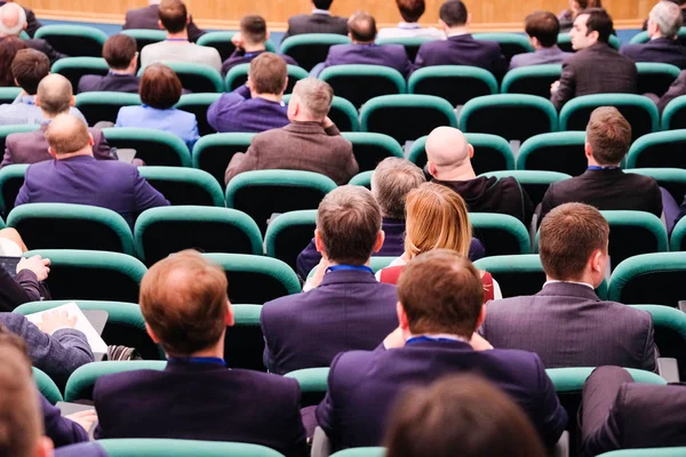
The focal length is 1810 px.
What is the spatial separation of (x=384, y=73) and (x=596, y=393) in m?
6.95

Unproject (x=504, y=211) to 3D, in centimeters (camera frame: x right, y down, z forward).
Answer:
(71, -7, 792)

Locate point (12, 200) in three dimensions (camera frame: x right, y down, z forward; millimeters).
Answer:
(-1606, -136, 8803)

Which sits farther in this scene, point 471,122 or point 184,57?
point 184,57

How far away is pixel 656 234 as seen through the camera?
7198 millimetres

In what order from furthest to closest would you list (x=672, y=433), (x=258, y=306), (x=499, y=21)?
(x=499, y=21) > (x=258, y=306) > (x=672, y=433)

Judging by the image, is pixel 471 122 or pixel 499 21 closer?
pixel 471 122

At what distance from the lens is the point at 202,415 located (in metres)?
4.55

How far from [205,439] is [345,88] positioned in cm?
743

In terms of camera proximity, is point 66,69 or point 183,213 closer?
point 183,213

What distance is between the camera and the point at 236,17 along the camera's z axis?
59.5ft

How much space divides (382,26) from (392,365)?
13.5 meters

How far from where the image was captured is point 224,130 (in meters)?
10.7

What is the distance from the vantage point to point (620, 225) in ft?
23.6

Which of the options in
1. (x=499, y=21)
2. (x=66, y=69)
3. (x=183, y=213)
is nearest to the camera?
(x=183, y=213)

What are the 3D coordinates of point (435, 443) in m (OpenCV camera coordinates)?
(0.13, 0.31, 2.62)

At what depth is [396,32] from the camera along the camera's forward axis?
14.1m

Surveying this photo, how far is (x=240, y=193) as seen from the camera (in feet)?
27.0

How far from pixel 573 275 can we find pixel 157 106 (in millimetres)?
5032

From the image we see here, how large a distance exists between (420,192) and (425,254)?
4.79 ft

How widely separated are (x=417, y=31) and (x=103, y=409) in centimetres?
980

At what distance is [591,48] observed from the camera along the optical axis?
1178 cm

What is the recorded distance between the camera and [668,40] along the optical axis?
1291 cm
